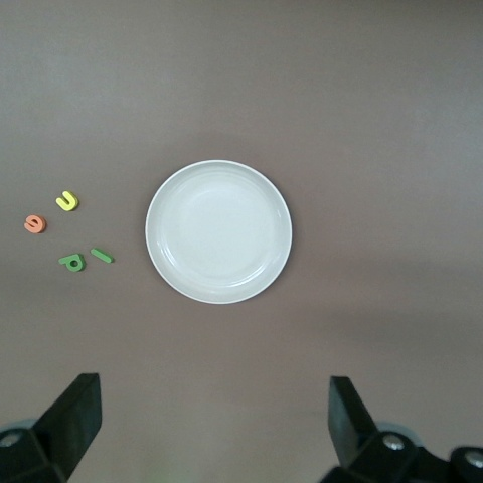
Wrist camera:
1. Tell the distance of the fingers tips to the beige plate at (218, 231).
roughly 393 millimetres
